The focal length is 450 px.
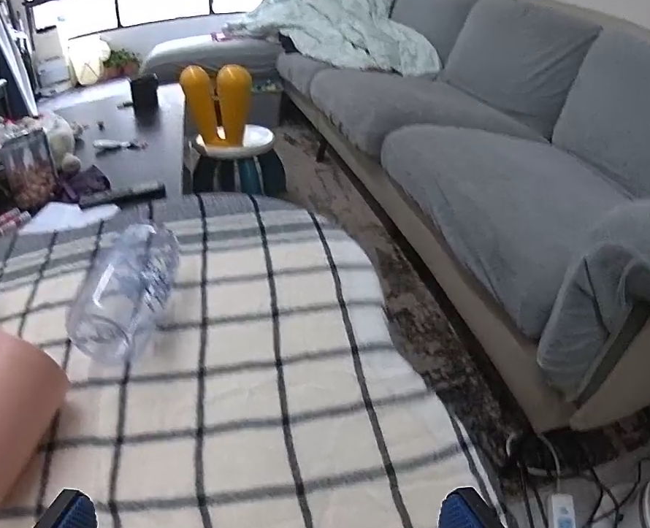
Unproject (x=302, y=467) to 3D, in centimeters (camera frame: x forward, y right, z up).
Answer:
(26.0, -1.2, -12.6)

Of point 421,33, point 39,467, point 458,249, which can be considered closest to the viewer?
point 39,467

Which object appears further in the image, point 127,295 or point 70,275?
point 70,275

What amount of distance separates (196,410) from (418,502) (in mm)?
164

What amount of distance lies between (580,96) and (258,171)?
1.082 meters

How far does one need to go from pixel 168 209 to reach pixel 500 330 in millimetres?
584

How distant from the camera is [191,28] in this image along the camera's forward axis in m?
4.125

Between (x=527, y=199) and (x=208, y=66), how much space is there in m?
1.997

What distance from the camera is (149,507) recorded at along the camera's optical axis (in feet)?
0.746

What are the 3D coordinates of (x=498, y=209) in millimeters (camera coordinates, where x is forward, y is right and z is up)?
(768, 311, 110)

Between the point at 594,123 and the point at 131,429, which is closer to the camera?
the point at 131,429

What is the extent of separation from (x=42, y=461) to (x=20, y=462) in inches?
1.07

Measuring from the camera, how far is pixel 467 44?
168.1cm

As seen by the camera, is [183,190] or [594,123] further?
[594,123]

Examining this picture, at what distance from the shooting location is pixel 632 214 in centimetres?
45.4

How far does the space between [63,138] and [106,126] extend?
0.305m

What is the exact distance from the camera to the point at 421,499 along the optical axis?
24.7cm

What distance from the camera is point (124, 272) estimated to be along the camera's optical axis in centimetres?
31.8

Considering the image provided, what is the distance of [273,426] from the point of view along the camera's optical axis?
0.284 metres

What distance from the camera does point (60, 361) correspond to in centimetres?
31.8

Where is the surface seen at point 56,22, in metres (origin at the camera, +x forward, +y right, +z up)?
(3.563, -2.548, 2.701)

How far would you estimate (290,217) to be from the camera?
503 millimetres

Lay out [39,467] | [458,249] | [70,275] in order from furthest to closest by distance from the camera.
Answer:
[458,249], [70,275], [39,467]
